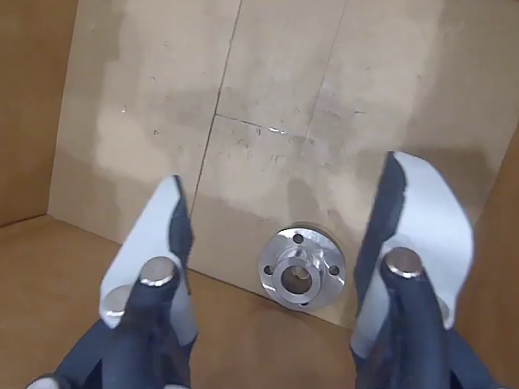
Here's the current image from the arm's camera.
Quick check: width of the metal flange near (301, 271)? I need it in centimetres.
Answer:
~5.6 cm
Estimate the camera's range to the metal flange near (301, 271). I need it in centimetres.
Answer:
~23.8 cm
